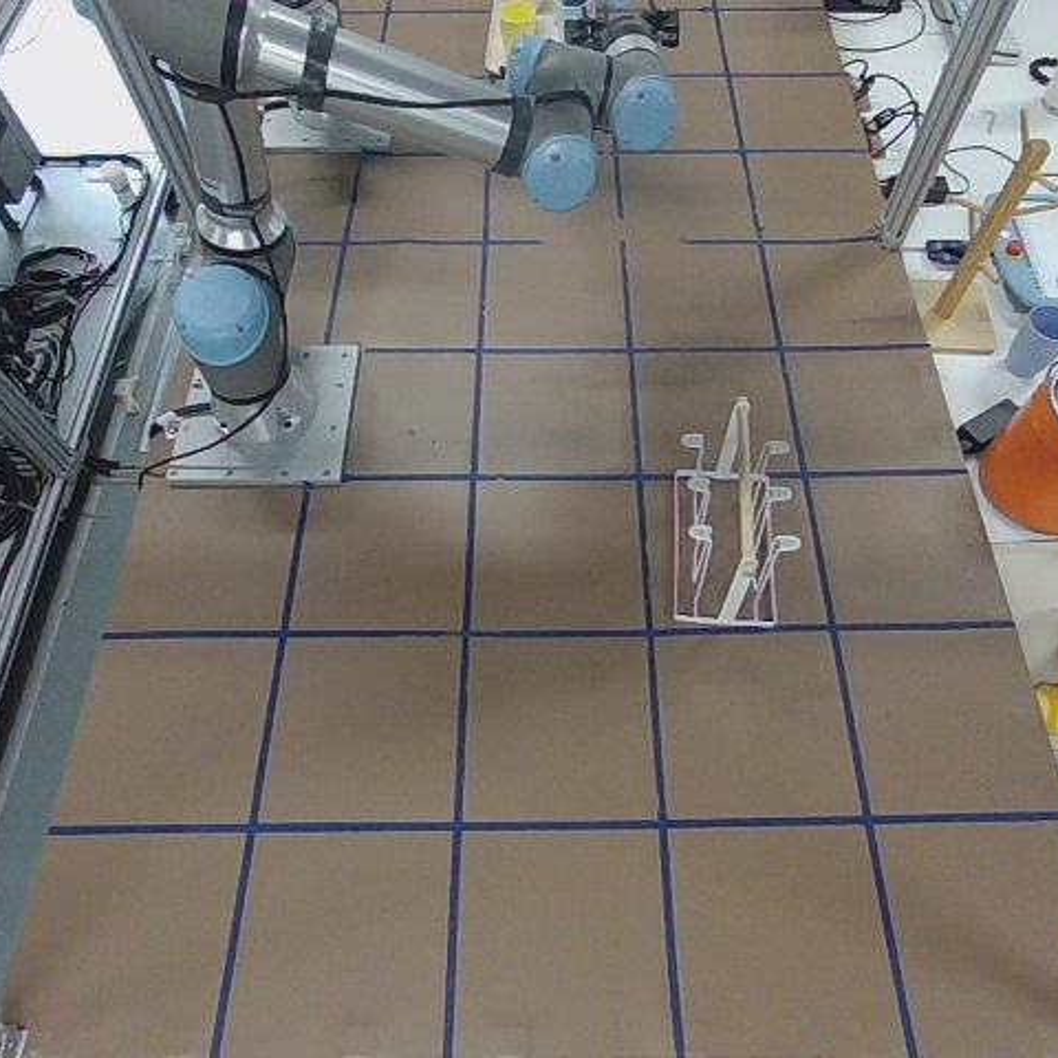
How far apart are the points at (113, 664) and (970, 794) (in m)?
1.065
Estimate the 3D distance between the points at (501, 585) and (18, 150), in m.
2.141
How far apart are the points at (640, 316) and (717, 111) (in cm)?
56.0
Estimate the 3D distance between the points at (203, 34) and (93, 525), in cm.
166.3
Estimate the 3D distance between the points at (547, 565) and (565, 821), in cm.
33.2
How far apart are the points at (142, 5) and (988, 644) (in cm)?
115.0
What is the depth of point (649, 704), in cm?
101.1
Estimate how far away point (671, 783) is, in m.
0.966
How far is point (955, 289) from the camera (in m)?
1.375
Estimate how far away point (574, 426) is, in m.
1.222
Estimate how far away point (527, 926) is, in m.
0.892
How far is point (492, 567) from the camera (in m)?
1.106
